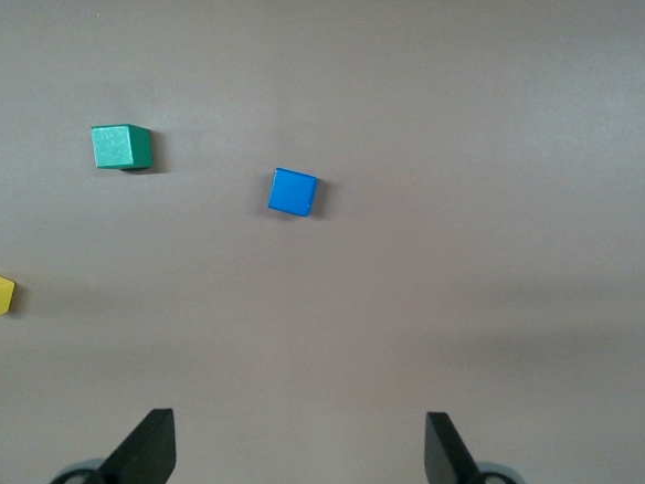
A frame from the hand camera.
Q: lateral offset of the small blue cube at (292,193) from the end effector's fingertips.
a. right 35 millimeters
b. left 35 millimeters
b. left 35 millimeters
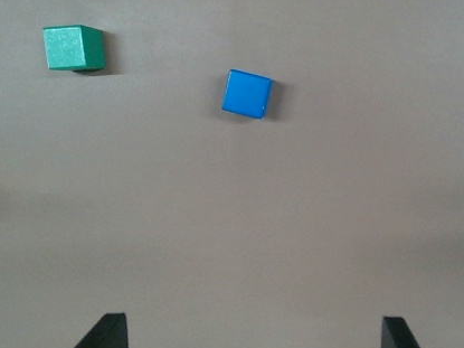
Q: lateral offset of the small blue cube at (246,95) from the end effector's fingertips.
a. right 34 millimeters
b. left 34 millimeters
b. left 34 millimeters
